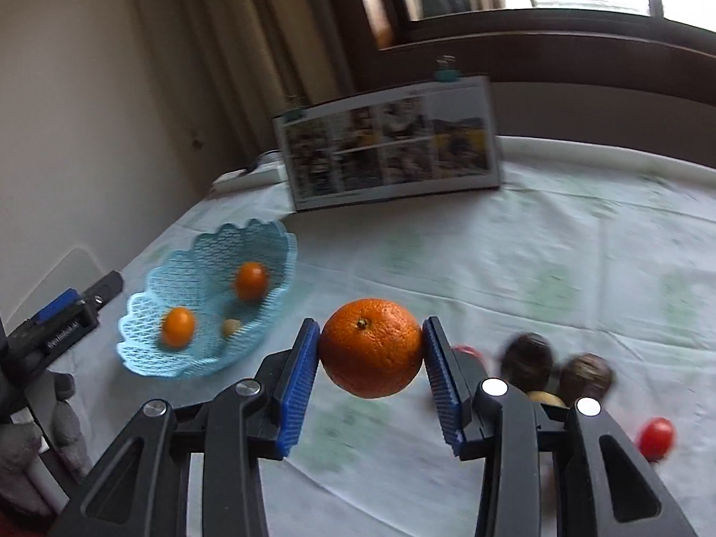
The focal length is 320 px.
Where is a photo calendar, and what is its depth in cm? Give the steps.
Location: (389, 145)
Opposite edges: (380, 90), (395, 198)
Size in pixels = √((395 − 380)² + (198 − 90)²) = 109 px
True size ≈ 14.1 cm
Distance = focal length × true size / size in pixels = 320 × 14.1 / 109 = 41.4 cm
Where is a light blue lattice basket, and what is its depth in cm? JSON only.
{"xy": [206, 244], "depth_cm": 36.4}
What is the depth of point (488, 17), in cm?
62.5
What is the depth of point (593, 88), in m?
0.501
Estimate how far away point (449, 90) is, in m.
0.349
